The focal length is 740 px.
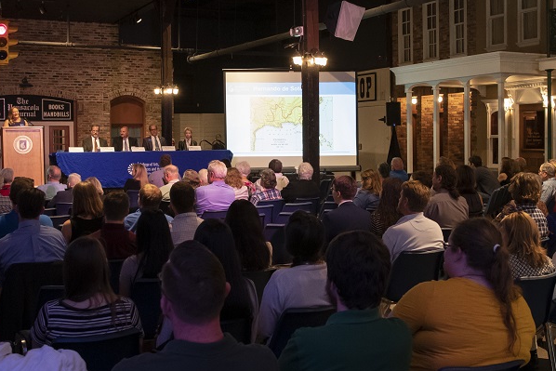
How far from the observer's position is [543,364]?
197 inches

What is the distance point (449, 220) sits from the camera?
6179 millimetres

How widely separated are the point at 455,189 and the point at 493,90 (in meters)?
10.2

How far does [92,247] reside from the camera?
2.97 meters

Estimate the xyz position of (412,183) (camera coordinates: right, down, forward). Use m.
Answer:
(0.96, -0.01, 5.23)

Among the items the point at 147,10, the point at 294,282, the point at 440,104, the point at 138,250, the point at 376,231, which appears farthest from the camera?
the point at 147,10

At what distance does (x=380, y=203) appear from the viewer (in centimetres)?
621

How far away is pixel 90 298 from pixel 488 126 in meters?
14.3

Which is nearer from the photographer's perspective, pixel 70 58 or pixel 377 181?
pixel 377 181

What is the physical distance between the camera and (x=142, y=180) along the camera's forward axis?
27.2 feet

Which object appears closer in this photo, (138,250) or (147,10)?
(138,250)

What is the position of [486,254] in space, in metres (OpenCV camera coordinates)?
(0.81, 0.26, 2.83)

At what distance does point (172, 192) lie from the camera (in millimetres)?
5026

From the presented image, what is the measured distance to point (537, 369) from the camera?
4.72 meters

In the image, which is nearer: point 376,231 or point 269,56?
point 376,231

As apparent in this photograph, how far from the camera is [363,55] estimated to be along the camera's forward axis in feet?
61.1

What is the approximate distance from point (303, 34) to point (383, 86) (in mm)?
6750

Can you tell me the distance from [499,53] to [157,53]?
12080mm

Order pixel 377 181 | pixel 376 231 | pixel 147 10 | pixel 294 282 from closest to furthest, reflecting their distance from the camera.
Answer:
1. pixel 294 282
2. pixel 376 231
3. pixel 377 181
4. pixel 147 10

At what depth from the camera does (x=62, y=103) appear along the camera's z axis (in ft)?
69.5

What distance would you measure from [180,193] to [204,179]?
318 cm

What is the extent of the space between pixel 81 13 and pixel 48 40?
1485 millimetres

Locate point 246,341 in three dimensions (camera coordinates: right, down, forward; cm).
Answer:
(-14, 73, 351)
